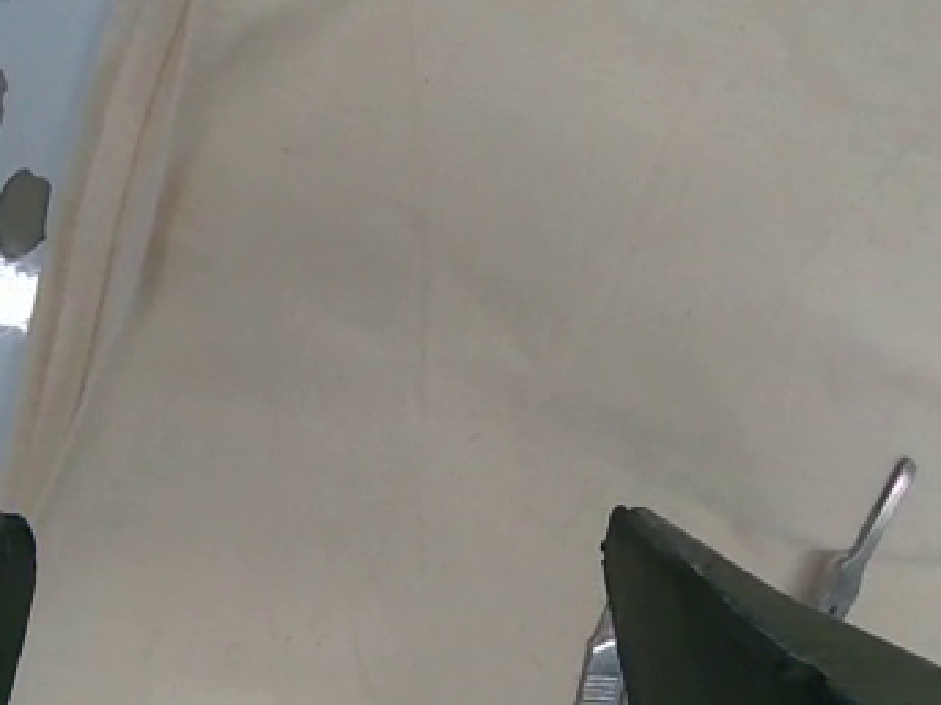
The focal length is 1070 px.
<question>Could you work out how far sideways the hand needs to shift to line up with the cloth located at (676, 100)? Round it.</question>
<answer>right: 3 inches</answer>
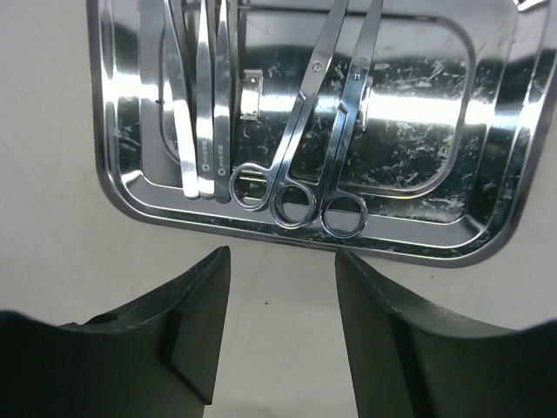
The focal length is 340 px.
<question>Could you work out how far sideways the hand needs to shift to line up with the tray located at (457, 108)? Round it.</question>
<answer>right: 4 inches</answer>
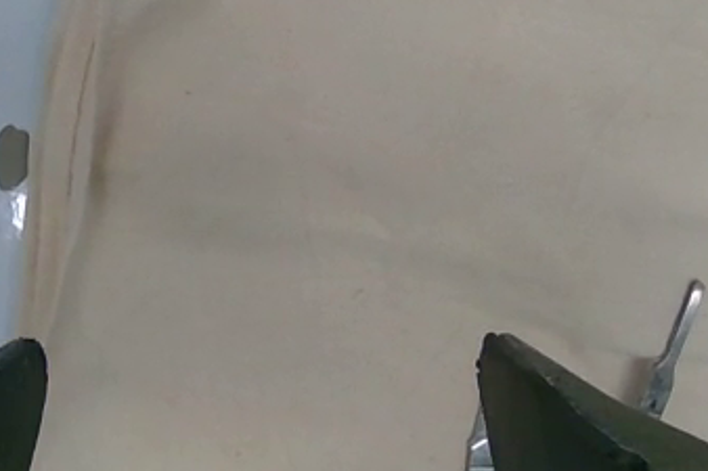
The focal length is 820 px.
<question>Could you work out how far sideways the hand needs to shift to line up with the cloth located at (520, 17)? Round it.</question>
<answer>right: 3 inches</answer>
